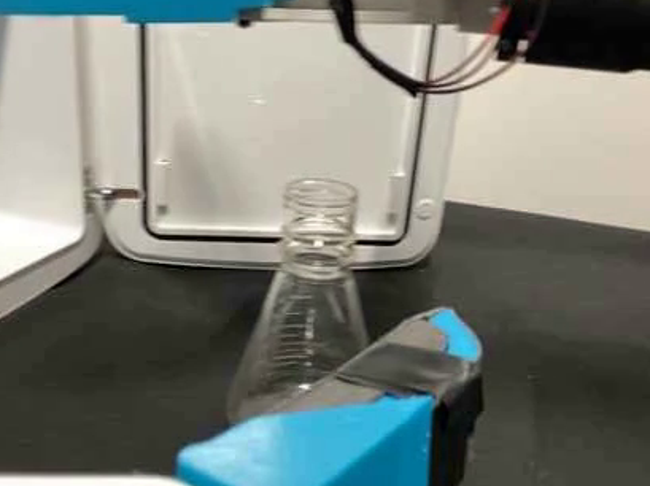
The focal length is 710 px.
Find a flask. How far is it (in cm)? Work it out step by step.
Position in the image: (309, 329)
Endpoints: (267, 296), (362, 322)
Size in the image = √((362 − 267)² + (322 − 296)²) = 98 px
Real size ≈ 4.7 cm
Depth = focal length × real size ÷ size in the image = 710 × 4.7 ÷ 98 = 34.1 cm
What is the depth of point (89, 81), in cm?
49.3
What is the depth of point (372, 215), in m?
0.576
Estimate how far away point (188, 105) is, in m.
0.513
